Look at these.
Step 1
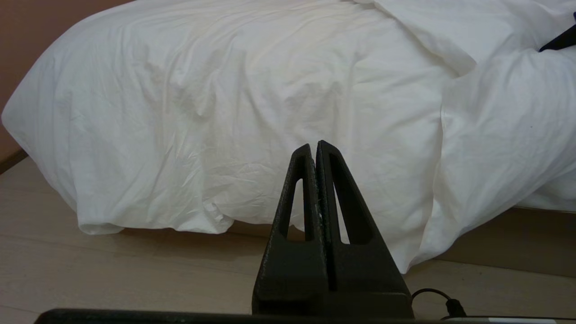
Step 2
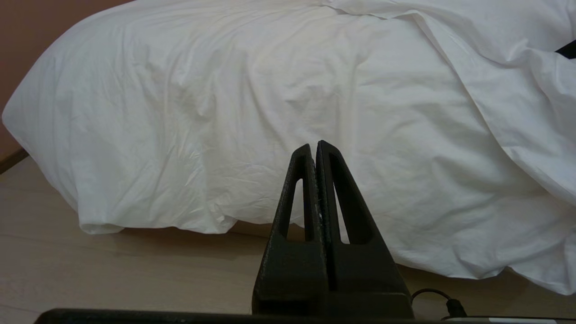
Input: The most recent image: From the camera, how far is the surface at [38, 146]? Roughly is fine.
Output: It's roughly 713 millimeters from the lens.
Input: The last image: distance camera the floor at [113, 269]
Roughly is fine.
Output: Around 840 millimeters.
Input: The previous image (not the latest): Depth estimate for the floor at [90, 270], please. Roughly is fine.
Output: Its depth is about 844 millimeters.
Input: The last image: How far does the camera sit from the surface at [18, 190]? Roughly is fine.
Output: Depth: 1090 millimeters.
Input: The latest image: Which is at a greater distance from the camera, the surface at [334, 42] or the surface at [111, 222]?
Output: The surface at [111, 222], I'd say.
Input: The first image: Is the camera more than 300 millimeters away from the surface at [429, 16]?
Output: Yes.
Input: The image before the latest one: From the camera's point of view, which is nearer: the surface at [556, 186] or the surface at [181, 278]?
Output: That would be the surface at [556, 186].
